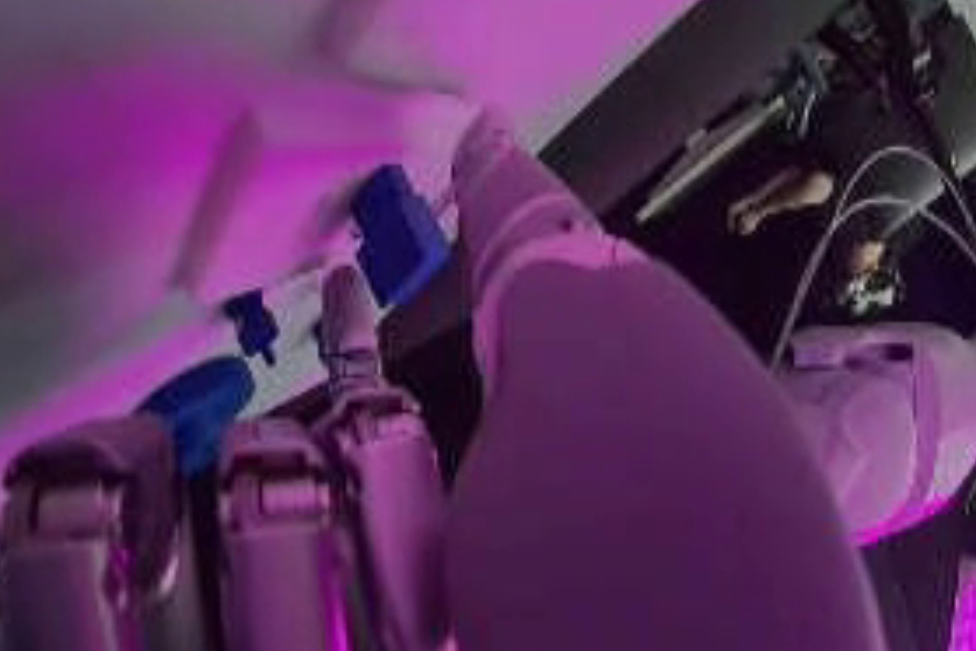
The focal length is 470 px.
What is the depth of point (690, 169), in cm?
145.8
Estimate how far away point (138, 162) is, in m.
0.070
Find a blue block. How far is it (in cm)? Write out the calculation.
Location: (400, 250)
Endpoints: (367, 183), (421, 289)
Span in the image = √((421 − 367)² + (289 − 183)²) = 119 px
Physical span ≈ 2.9 cm
Distance from the camera = focal length × physical span ÷ span in the image = 470 × 2.9 ÷ 119 = 11.5 cm
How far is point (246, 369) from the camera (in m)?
0.182
